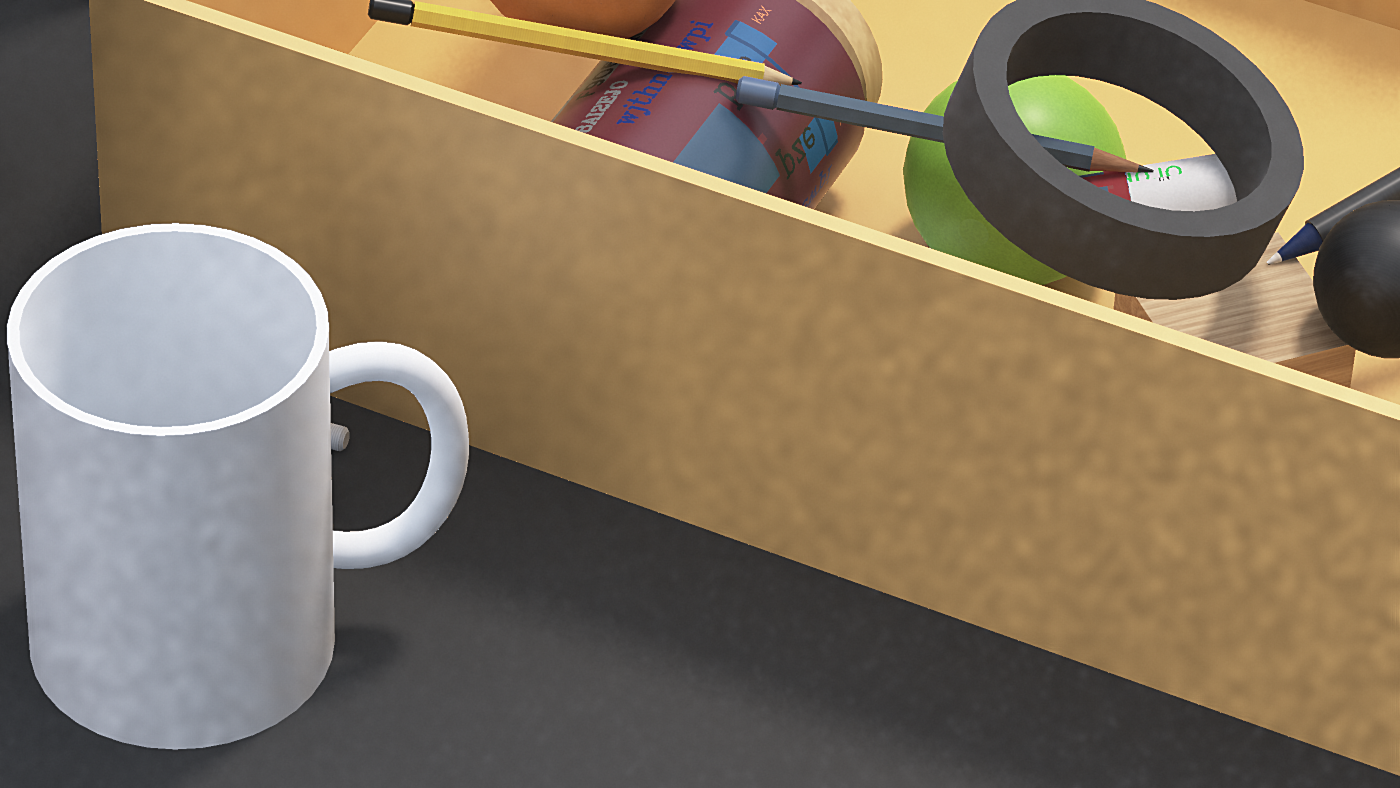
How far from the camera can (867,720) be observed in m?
1.442

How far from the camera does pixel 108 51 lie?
148.5 centimetres

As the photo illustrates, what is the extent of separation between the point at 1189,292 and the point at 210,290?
25.9 cm

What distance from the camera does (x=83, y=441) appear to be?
135.9cm

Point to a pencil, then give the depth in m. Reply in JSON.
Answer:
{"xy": [570, 41], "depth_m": 1.505}

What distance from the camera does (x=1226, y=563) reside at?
141.4cm

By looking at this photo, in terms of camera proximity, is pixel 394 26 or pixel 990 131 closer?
pixel 990 131

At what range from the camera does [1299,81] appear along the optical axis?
164.4cm

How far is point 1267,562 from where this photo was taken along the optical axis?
4.616 feet

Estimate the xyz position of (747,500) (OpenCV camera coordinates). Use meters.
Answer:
(0.013, 0.029, 1.480)

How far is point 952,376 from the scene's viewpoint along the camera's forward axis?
1.417 m

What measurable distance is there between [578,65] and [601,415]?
186 mm

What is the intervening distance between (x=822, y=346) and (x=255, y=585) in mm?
162

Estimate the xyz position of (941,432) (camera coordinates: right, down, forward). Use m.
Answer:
(0.063, 0.010, 1.431)

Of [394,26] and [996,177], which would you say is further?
[394,26]

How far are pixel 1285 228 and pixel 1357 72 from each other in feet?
0.259

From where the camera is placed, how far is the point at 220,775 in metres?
1.419

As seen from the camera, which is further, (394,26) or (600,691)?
(394,26)
